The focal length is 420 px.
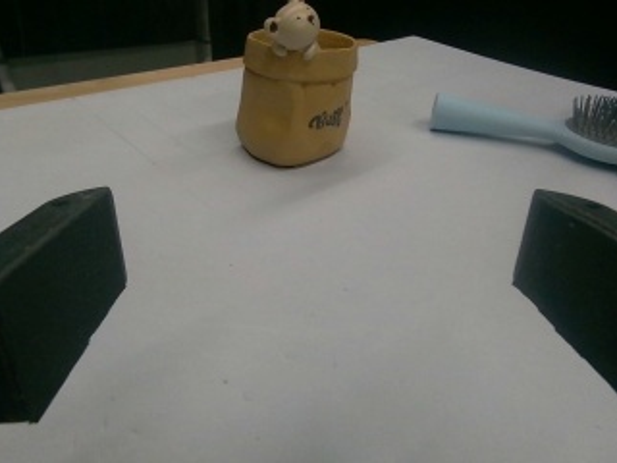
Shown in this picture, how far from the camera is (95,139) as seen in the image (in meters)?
0.305

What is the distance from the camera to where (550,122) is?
1.140 ft

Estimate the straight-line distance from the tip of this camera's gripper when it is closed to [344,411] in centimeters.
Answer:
8.2

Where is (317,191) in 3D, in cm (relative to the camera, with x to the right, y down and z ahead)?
(0.5, -2.6, 27.2)

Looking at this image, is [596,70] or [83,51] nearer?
[596,70]

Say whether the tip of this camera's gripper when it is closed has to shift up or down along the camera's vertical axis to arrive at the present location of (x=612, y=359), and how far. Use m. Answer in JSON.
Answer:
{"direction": "down", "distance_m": 0.026}

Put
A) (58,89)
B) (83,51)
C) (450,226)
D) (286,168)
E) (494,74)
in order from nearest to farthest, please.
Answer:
(450,226) → (286,168) → (58,89) → (494,74) → (83,51)

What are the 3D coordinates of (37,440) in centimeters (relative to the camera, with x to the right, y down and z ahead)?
(-8.7, 6.7, 13.2)

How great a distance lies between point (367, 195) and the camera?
0.273 metres

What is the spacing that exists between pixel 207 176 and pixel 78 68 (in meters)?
1.590

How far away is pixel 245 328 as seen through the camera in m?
0.177

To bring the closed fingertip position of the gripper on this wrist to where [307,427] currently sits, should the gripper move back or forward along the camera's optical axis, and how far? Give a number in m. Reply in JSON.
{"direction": "forward", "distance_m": 0.036}

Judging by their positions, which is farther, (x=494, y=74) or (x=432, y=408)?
(x=494, y=74)

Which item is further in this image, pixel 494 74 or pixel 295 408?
pixel 494 74

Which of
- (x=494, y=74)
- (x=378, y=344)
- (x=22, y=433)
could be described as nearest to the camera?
(x=22, y=433)

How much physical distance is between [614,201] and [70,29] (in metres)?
1.737

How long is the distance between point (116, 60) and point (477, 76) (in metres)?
1.528

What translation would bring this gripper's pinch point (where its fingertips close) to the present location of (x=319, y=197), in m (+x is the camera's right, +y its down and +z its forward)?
(0.004, -0.017, 0.159)

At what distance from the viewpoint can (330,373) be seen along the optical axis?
163mm

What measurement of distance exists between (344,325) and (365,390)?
0.032 m

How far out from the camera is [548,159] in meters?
0.345

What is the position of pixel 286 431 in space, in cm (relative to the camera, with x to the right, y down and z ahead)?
(-0.8, 6.8, 14.3)

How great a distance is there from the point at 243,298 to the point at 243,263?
0.024 meters

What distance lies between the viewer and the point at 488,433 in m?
0.149

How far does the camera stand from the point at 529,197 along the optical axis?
0.290 m

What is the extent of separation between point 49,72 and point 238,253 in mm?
1649

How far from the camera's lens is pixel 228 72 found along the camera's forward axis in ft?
1.516
